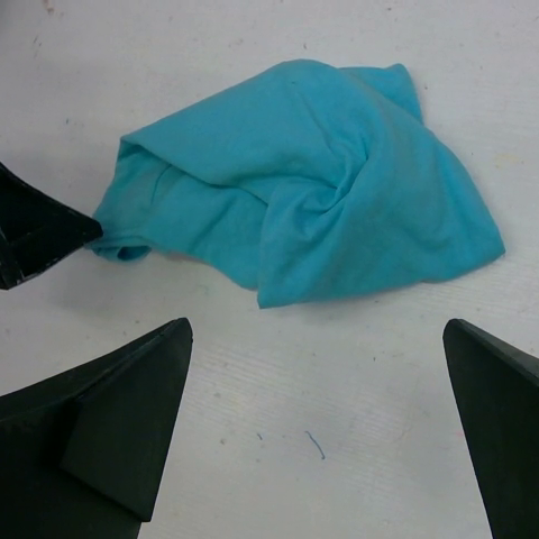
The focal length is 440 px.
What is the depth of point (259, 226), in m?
0.34
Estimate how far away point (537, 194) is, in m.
0.31
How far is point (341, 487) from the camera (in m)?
0.32
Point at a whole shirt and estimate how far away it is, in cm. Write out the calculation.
Pixel: (312, 181)
Endpoints: (264, 72), (306, 301)
Size in the image = √((306 − 264)² + (301 − 72)²) = 233 px
Physical size ≈ 17.0 cm
Distance = focal length × physical size ÷ size in the image = 440 × 17.0 ÷ 233 = 32.1 cm
